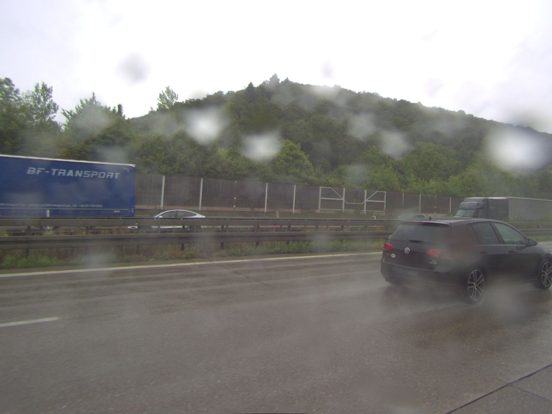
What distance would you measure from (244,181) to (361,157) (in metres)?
31.6

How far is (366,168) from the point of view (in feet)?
171

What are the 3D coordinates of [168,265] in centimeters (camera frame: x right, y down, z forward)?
(-323, 169, 1019)

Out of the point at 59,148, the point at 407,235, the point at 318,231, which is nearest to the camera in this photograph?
the point at 407,235

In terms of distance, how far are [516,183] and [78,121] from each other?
84306mm

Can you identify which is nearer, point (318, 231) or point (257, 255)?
point (257, 255)

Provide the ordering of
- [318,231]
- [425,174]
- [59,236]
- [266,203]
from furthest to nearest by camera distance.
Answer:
[425,174]
[266,203]
[318,231]
[59,236]

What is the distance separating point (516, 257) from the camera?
657cm

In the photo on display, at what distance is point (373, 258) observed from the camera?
5.19 meters

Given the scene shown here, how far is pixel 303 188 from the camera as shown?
43.5 m

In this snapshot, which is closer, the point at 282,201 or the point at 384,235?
the point at 384,235

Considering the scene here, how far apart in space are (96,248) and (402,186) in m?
50.3

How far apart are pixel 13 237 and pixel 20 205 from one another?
494 inches

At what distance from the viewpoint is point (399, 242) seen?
16.3 feet

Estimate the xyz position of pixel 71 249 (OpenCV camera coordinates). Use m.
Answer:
(-5.64, 1.12, 9.38)

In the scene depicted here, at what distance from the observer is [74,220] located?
908cm

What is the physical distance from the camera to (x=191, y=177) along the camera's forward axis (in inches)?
1421

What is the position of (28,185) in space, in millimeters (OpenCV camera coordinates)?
(-13564, -1116, 18630)

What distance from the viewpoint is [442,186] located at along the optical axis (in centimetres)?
5694

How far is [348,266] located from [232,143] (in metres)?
54.2

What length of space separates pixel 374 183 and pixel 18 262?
163 ft

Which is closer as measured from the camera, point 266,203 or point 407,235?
point 407,235

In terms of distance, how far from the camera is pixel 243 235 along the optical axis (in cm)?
1156
